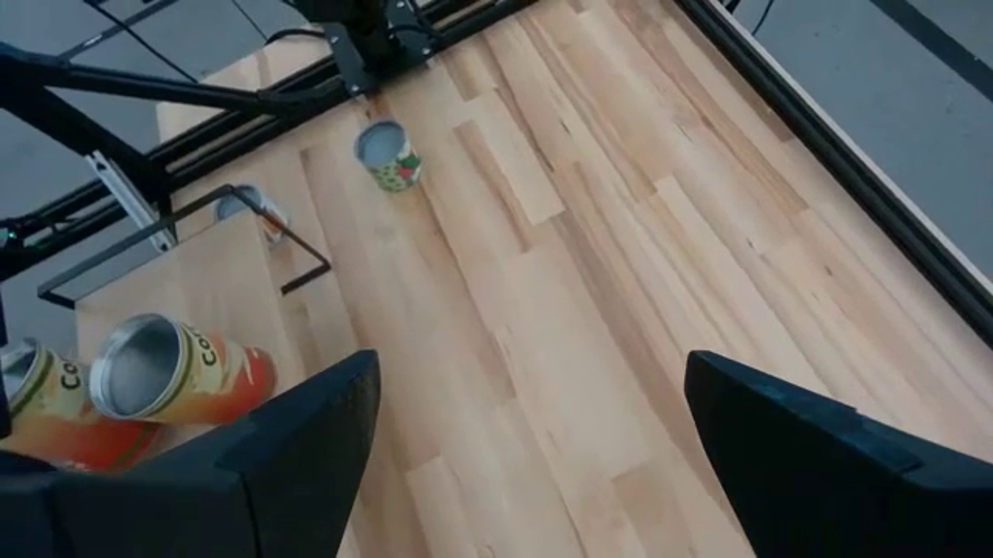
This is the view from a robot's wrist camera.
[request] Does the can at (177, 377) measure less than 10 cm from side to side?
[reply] yes
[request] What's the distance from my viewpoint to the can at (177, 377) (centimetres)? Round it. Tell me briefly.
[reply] 31 cm or so.
